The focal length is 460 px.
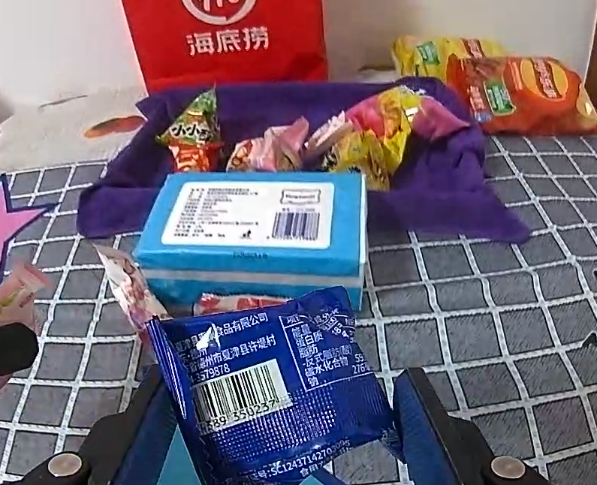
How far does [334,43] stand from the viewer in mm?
621

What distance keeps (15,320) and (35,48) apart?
609 mm

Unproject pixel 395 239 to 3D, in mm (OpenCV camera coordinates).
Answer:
(79, -3, 371)

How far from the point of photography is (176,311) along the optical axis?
1.089 ft

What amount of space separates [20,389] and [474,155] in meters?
0.42

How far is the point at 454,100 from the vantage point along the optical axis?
46.1 cm

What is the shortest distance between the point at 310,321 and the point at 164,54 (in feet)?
1.62

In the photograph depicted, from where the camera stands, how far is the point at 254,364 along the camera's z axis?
0.10 metres

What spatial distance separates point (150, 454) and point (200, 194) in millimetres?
269

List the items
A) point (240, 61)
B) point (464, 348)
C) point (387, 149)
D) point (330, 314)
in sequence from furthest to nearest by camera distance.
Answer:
point (240, 61) > point (387, 149) > point (464, 348) > point (330, 314)

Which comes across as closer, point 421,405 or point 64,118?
point 421,405

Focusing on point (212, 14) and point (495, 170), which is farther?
point (212, 14)

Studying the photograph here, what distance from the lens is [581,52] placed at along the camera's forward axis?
24.31 inches

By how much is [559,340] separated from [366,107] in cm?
28.8

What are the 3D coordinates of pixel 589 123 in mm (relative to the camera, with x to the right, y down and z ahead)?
(344, -143, 458)

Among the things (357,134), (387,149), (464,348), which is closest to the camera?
(464,348)

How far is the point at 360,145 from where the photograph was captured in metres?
0.38

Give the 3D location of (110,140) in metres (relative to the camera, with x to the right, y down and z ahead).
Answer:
(-0.230, -0.128, 0.528)

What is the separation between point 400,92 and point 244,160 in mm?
162

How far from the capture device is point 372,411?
3.97 inches

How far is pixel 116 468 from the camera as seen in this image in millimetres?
69

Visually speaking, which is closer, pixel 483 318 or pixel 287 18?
pixel 483 318

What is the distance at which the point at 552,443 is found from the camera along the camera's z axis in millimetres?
232
